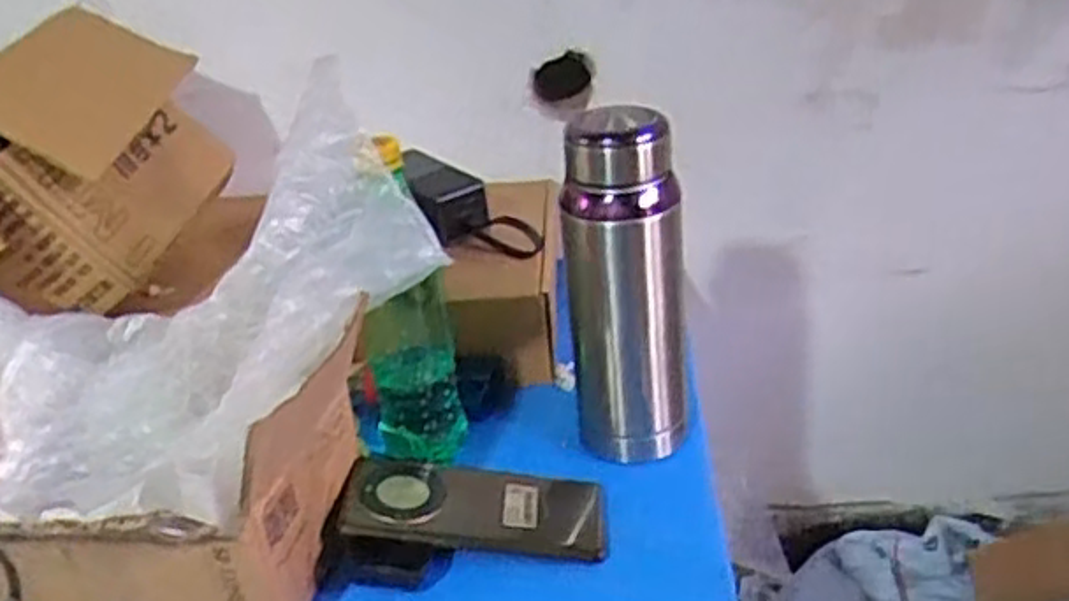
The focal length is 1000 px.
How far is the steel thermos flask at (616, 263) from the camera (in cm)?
67.7
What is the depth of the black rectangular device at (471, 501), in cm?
64.1
